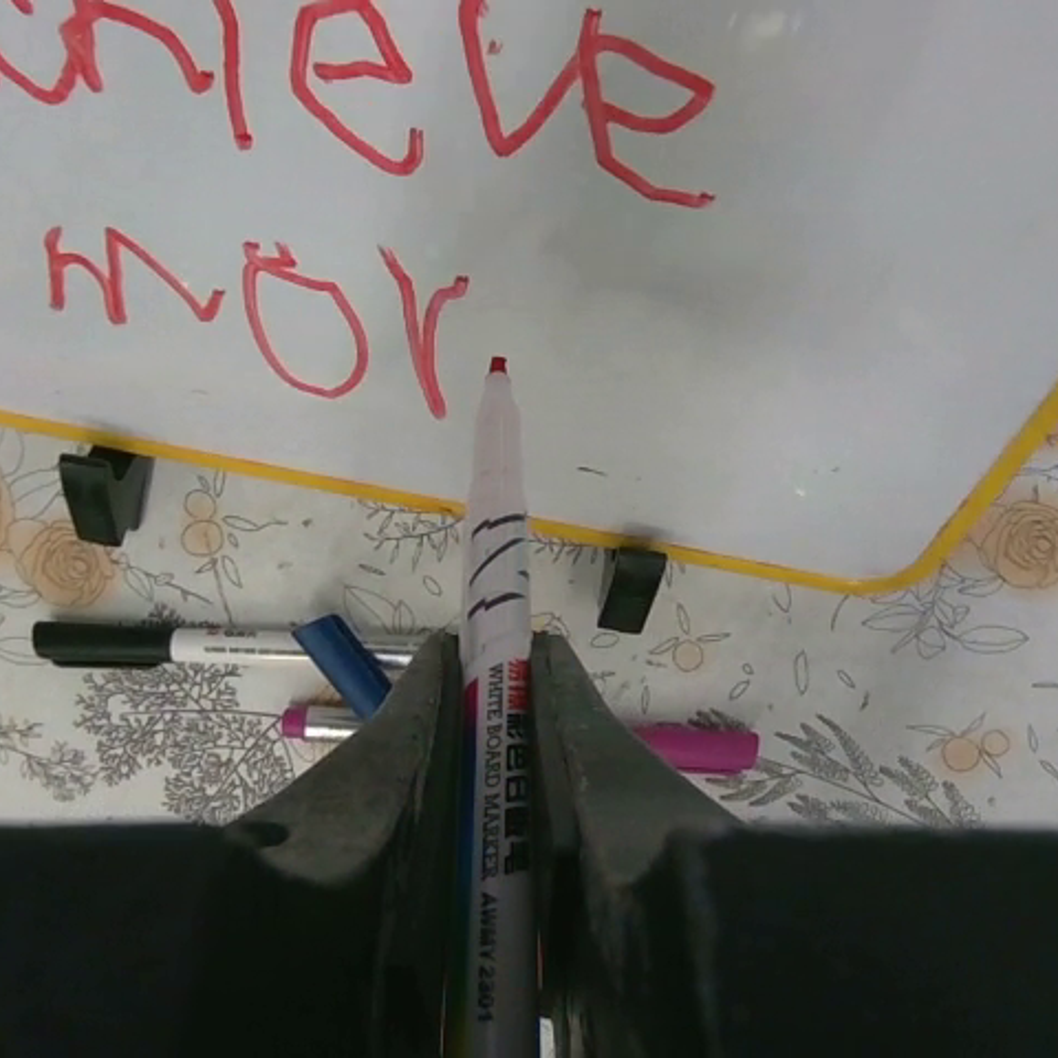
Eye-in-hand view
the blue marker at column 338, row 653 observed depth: 26.9 cm.
